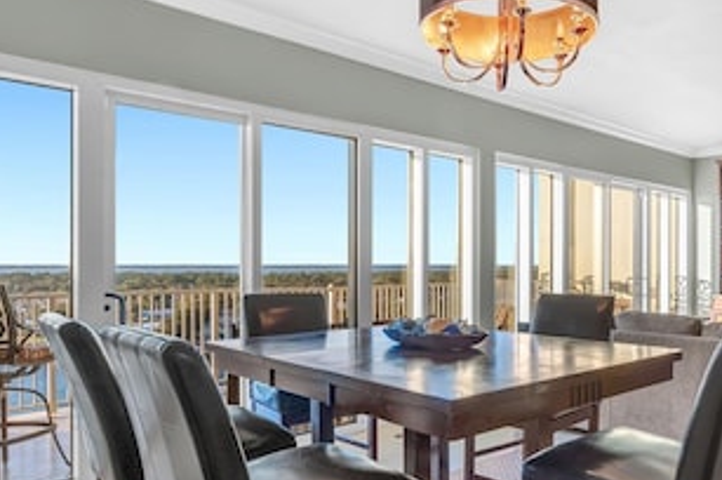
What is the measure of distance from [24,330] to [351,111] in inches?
87.4

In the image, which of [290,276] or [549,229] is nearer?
[290,276]

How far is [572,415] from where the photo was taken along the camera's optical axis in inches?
108

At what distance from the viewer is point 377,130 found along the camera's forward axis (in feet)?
15.4

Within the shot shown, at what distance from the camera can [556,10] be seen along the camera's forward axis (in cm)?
228

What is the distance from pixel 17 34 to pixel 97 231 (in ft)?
3.16

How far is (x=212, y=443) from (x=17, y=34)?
2737mm

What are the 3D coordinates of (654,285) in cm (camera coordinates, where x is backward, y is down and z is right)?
(-733, 53, 339)

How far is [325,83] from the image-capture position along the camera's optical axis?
4.46m

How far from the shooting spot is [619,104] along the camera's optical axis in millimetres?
5817

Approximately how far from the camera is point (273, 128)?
426 centimetres

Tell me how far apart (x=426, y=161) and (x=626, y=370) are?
3.28 m

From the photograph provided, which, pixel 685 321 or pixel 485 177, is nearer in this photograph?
pixel 685 321

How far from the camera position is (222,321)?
14.9 feet

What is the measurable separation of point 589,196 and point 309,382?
5.17 meters

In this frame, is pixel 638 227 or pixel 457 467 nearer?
pixel 457 467

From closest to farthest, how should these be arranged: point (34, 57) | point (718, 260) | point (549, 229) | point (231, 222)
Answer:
1. point (34, 57)
2. point (231, 222)
3. point (549, 229)
4. point (718, 260)

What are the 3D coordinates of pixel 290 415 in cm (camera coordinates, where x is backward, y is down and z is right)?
(-334, 82, -30)

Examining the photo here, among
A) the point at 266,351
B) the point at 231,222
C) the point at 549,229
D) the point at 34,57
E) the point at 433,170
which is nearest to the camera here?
the point at 266,351

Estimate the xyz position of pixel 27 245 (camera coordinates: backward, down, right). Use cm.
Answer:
(-357, 2, -154)

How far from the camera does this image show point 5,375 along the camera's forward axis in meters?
3.73

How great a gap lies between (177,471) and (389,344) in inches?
46.1

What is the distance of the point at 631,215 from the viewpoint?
7.05 m
